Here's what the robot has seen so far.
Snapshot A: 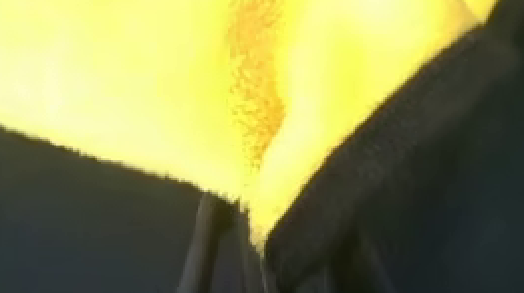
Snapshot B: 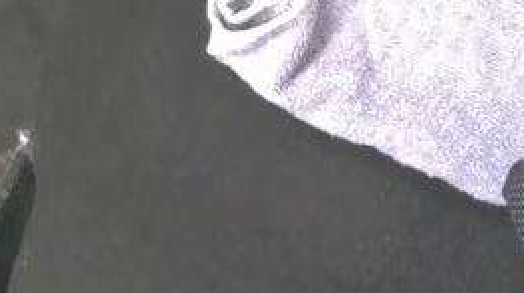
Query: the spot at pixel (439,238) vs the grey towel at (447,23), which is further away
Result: the spot at pixel (439,238)
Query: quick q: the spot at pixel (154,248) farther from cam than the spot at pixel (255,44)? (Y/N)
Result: Y
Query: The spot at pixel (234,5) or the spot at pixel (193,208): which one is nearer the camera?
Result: the spot at pixel (234,5)
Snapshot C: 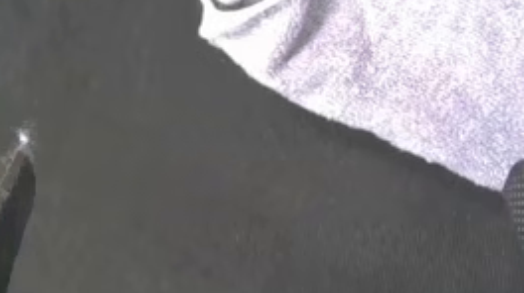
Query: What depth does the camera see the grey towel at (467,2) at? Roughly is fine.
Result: 256 mm
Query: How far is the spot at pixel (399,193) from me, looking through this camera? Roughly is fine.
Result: 313 mm
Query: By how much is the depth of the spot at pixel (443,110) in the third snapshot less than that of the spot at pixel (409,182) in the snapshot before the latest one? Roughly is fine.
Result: 61 mm
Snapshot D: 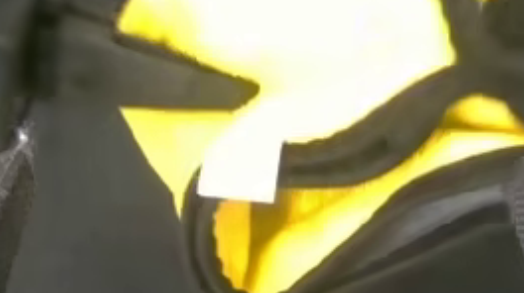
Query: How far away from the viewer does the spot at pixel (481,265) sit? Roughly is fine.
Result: 371 mm
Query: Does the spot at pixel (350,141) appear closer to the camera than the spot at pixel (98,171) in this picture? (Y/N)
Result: Y
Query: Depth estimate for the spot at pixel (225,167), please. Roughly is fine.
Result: 215 mm
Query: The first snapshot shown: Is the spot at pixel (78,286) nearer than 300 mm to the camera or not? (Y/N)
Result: Y
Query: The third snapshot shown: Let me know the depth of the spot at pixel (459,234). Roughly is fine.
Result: 311 mm
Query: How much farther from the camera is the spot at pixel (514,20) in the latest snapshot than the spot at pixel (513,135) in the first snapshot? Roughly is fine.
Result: 166 mm
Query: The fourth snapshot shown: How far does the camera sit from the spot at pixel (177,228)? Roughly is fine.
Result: 417 mm
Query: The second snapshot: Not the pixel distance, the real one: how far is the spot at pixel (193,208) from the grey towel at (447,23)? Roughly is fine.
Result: 153 mm
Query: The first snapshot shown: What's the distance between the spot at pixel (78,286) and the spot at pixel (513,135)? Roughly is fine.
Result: 157 mm
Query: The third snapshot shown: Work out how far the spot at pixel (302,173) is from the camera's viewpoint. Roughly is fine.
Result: 319 mm
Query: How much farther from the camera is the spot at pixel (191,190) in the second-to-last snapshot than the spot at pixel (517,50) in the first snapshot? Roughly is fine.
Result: 118 mm
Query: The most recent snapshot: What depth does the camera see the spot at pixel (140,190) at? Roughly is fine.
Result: 425 mm
